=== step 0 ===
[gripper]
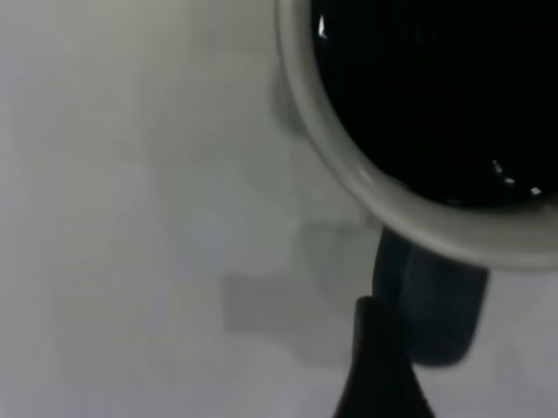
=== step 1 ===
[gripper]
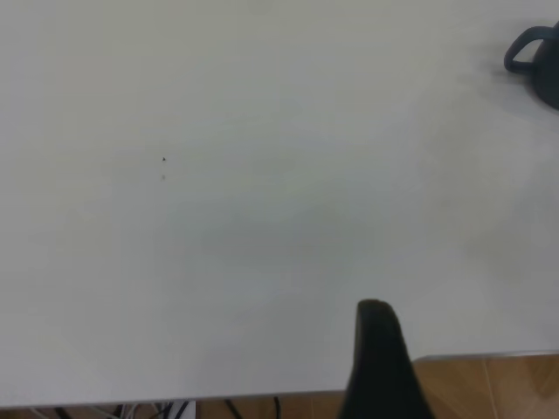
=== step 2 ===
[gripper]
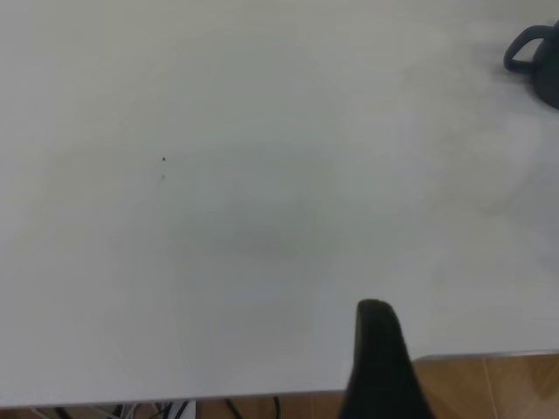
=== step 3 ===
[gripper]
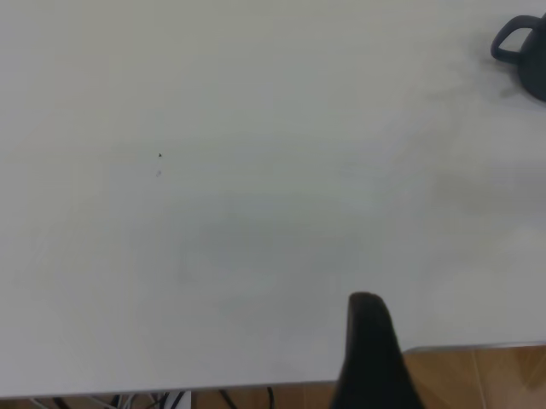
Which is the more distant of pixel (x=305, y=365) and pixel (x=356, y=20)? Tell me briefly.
Pixel (x=356, y=20), by depth.
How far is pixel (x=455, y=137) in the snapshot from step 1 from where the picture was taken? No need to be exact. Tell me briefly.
Looks like 56cm.
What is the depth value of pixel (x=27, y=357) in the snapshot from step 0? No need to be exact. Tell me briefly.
24cm.
